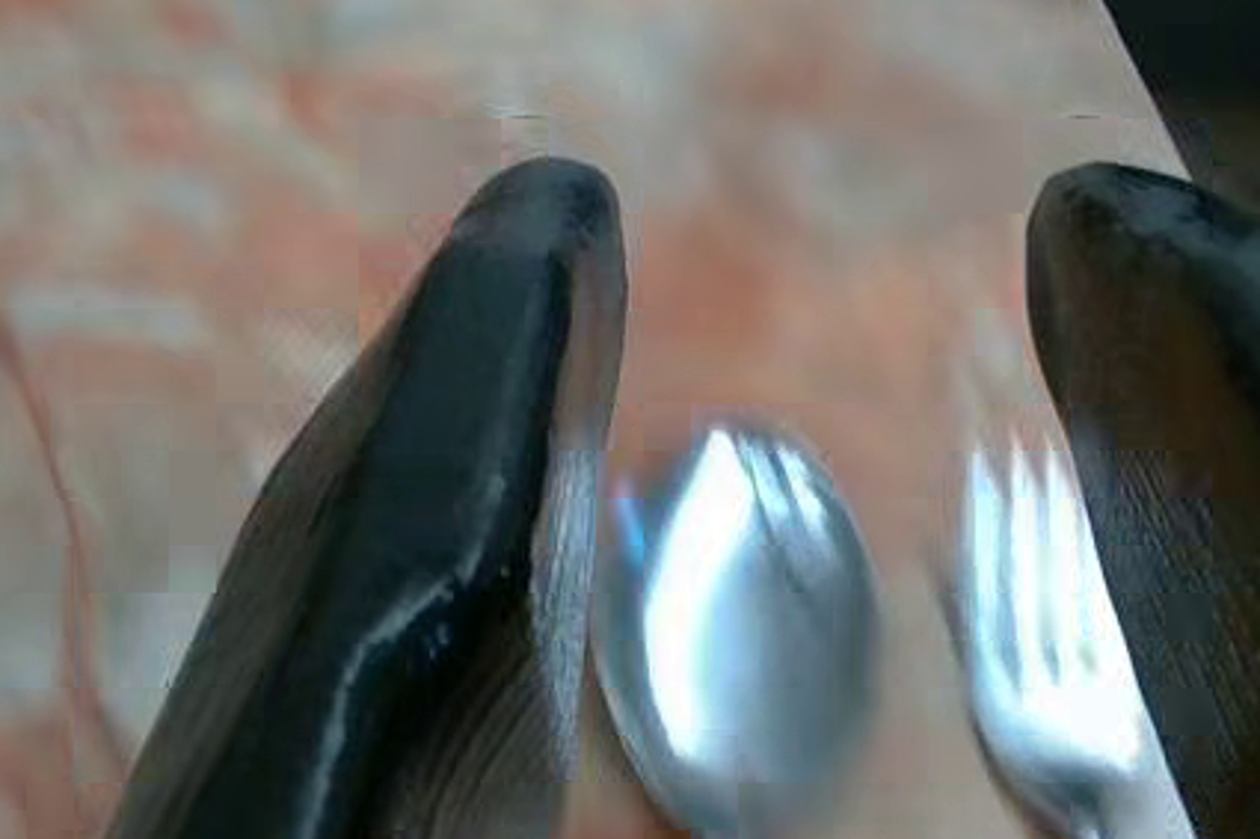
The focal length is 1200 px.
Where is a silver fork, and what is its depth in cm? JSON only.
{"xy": [1045, 665], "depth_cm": 17.1}
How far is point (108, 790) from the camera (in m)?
0.151
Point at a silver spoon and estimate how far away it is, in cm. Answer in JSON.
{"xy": [733, 632], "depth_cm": 15.7}
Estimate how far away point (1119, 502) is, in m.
0.084
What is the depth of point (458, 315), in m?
0.070
